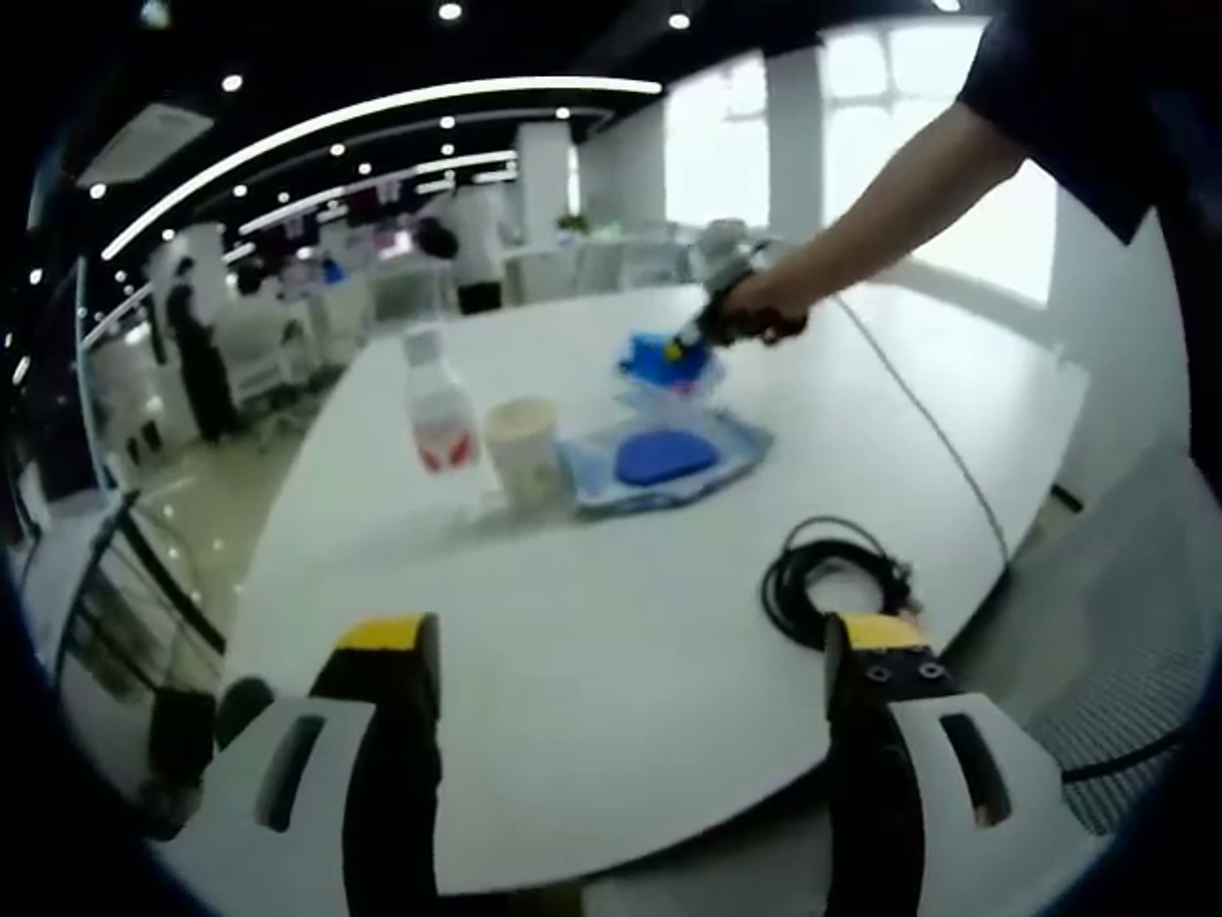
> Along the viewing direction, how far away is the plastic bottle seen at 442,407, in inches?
It's about 11.5 in away.
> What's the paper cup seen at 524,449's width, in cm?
Approximately 5.4 cm.
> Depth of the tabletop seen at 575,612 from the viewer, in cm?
I'd say 27.0 cm.
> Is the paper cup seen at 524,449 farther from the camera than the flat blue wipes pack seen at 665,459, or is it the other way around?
Looks like the flat blue wipes pack.
